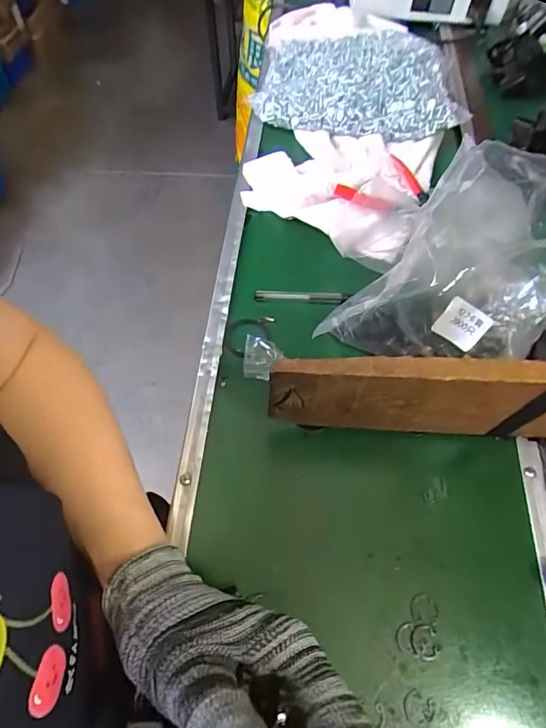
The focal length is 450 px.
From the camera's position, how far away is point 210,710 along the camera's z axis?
14.8 centimetres

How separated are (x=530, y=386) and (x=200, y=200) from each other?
4.753 feet

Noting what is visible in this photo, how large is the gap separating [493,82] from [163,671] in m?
0.632

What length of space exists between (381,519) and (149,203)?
1.295 meters

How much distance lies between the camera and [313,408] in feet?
1.038

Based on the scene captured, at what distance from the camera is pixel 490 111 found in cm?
52.9

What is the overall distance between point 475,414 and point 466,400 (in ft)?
0.082

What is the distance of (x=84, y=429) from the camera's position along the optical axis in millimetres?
287

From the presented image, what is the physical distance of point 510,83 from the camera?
49.3 centimetres

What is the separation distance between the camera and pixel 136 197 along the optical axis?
1.507 metres

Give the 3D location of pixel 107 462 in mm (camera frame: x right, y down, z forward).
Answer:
(-102, 61, 275)

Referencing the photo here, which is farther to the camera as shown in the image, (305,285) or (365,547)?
(365,547)

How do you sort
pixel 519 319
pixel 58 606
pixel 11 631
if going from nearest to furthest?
pixel 11 631 → pixel 58 606 → pixel 519 319

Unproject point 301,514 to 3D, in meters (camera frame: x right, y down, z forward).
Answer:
(0.040, 0.215, 0.636)

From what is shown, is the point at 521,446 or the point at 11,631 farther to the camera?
the point at 521,446

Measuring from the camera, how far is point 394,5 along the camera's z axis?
594 millimetres

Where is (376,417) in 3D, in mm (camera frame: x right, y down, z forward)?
(75, 39, 324)

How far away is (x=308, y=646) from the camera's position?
0.197 m

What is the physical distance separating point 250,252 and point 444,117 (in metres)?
0.236

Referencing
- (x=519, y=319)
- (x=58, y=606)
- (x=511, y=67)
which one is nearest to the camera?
(x=58, y=606)

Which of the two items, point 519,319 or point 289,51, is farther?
point 289,51

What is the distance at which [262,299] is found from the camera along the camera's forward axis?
16.27 inches

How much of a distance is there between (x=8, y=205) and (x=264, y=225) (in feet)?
4.295
